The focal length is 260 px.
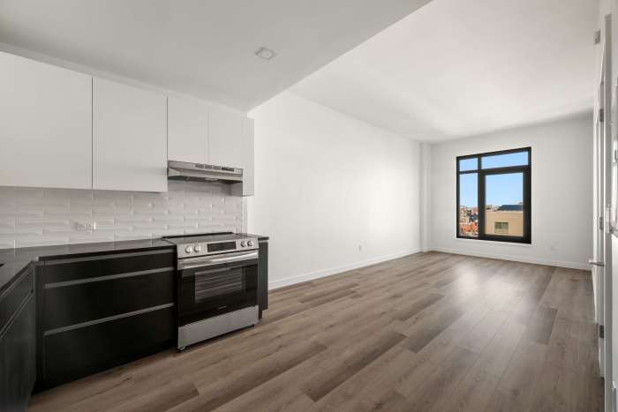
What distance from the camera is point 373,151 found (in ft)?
18.5

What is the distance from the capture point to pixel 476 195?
6.50 meters

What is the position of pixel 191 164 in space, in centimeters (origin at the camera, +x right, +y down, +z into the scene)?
(-117, -41, 256)

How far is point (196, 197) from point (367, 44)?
257cm

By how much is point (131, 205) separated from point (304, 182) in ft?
7.95

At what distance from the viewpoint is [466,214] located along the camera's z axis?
6.66m

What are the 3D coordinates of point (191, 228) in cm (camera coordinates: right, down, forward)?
(-136, 27, 299)

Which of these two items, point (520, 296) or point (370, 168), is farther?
point (370, 168)

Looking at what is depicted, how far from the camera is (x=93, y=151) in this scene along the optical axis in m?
2.16

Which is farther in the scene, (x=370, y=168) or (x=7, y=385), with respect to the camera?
(x=370, y=168)

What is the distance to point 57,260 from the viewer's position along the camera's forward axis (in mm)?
1777

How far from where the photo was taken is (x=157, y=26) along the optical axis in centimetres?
189

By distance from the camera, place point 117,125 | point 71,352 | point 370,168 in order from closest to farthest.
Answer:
1. point 71,352
2. point 117,125
3. point 370,168

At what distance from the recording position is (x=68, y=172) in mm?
2059

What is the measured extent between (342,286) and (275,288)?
1040mm

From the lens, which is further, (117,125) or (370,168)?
(370,168)

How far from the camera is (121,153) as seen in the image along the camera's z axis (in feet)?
7.50

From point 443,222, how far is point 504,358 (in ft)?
17.5

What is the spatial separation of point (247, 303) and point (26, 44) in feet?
9.45

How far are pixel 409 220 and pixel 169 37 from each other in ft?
20.3

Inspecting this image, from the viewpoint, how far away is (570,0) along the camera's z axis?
2.21 meters

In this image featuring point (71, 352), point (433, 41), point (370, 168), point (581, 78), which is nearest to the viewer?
point (71, 352)

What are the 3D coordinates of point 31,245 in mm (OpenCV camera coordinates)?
(-2315, 331, 2158)
